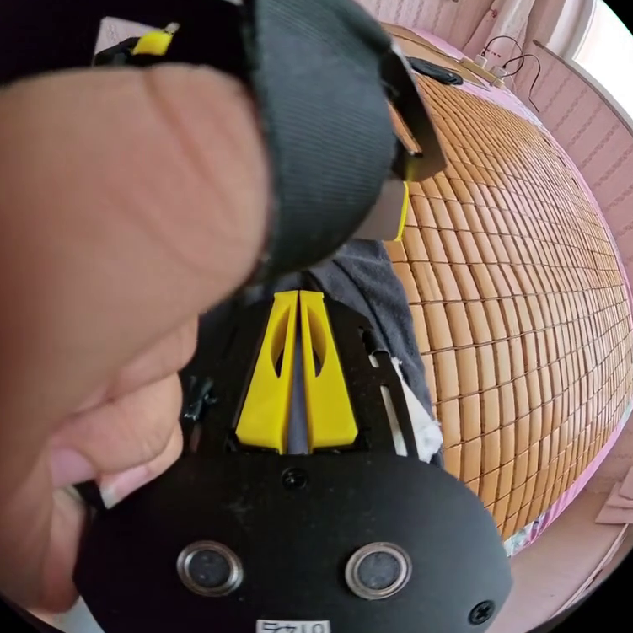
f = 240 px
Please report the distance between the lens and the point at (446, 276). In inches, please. 8.3 inches.
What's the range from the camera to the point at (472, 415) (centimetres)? 18.0 centimetres.
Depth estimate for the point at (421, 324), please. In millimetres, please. 193 millimetres.
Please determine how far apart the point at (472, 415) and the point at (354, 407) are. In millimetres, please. 182 millimetres.
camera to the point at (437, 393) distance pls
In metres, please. 0.181 metres.
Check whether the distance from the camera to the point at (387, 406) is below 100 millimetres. Yes.
